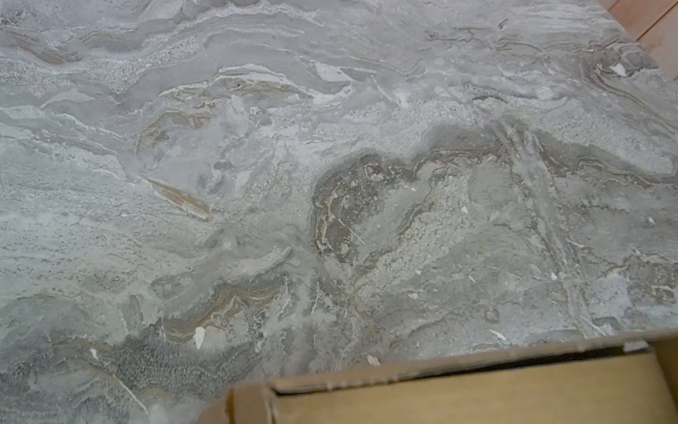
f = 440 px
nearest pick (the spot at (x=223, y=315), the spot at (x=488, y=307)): spot at (x=223, y=315)
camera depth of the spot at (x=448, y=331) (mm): 327
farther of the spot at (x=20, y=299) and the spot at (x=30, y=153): spot at (x=30, y=153)
